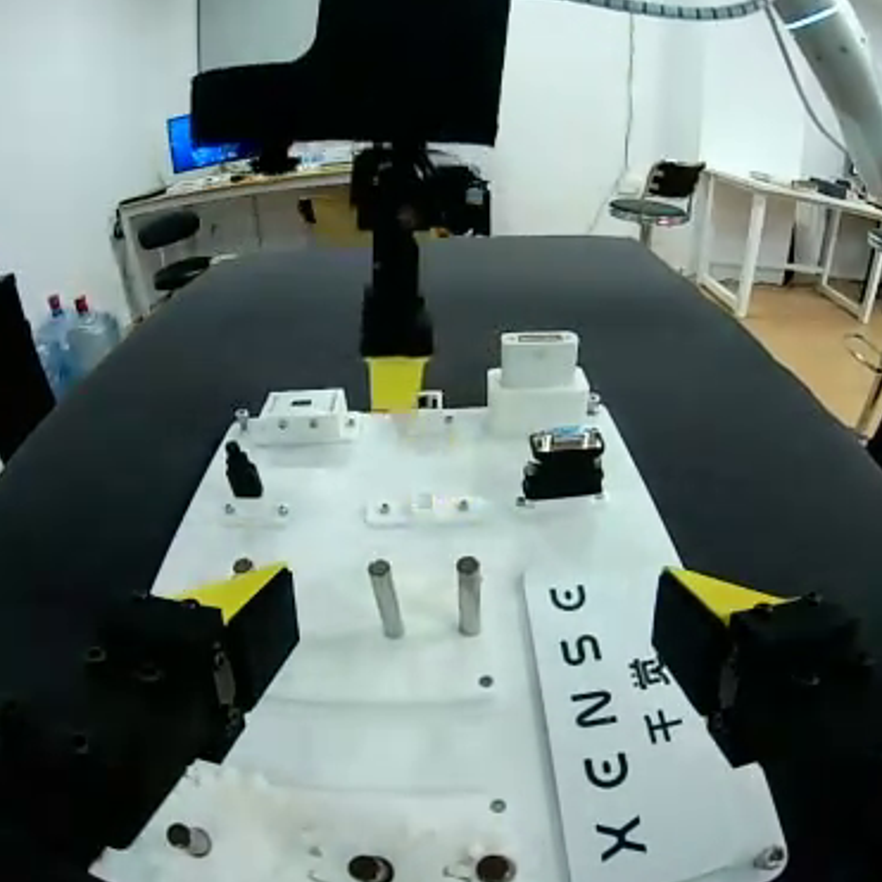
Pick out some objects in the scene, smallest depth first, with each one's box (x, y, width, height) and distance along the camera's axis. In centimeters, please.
- metal peg: [368, 561, 36, 79]; 16.0 cm
- metal peg: [456, 556, 24, 81]; 16.1 cm
- black plug: [226, 442, 38, 57]; 23.0 cm
- white connector block: [502, 330, 78, 60]; 28.8 cm
- black stool: [136, 209, 76, 88]; 183.4 cm

